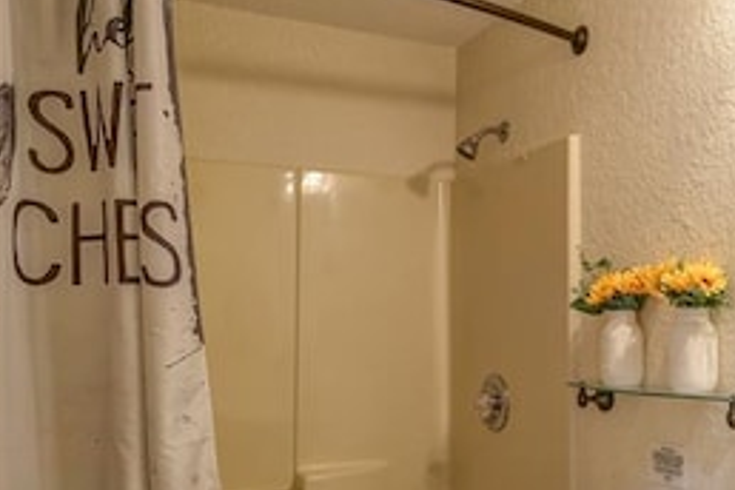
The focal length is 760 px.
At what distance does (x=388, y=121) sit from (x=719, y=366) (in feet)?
5.34

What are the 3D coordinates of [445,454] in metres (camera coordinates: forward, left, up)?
(2.75, -0.30, -0.77)

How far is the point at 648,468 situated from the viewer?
1.70 meters

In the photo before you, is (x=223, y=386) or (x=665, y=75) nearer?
(x=665, y=75)

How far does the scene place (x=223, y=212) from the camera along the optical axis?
2.62 m

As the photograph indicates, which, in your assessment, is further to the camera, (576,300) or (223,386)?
(223,386)

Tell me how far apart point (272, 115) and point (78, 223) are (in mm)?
1117

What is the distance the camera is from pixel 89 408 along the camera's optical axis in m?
1.68

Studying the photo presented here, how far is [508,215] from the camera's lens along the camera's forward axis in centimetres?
241

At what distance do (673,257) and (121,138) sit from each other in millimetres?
1210

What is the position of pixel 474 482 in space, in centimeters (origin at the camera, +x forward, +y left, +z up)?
(255, -38, -82)

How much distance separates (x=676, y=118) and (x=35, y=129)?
4.42 ft

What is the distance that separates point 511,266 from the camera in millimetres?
2368

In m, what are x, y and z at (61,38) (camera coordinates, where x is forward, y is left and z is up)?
(1.76, 0.59, 0.41)

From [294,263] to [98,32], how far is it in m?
1.10

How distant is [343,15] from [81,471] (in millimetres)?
1659

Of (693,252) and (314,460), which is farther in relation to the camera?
(314,460)

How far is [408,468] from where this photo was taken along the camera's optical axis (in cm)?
270

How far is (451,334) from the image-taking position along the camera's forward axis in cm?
281

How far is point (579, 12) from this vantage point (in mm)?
2105

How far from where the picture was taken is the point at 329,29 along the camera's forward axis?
2785 mm
